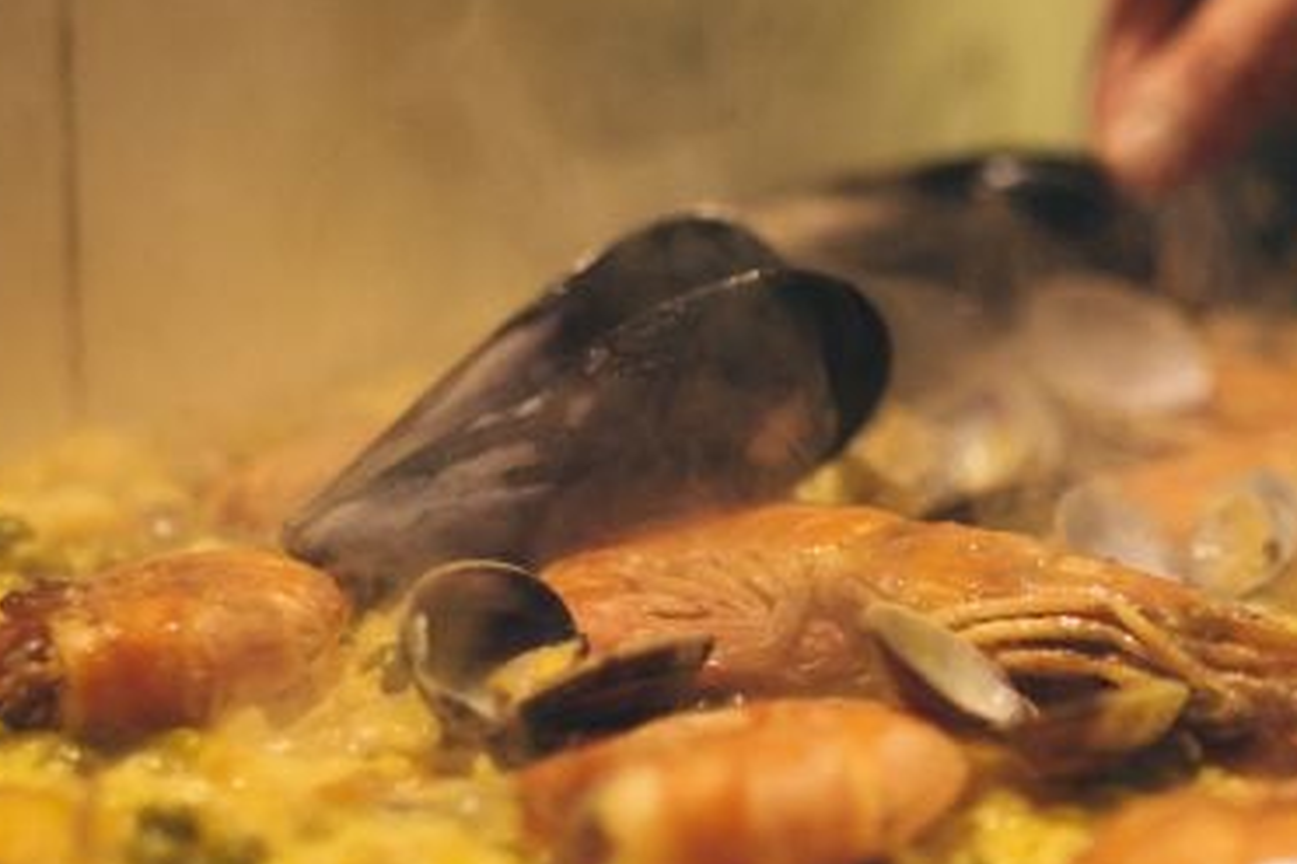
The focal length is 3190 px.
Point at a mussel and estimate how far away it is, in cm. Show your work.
Location: (606, 411)
Endpoints: (291, 547), (865, 299)
Span in pixels = √((865 - 291)² + (547 - 299)²) = 625 px
Actual span ≈ 8.1 cm
Distance from the camera = focal length × actual span / span in pixels = 3190 × 8.1 / 625 = 41.3 cm
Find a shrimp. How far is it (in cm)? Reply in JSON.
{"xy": [949, 578], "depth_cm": 38.8}
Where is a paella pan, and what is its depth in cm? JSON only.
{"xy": [900, 785], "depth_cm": 33.2}
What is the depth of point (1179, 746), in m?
0.368
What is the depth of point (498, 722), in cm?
35.7
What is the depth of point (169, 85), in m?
0.489
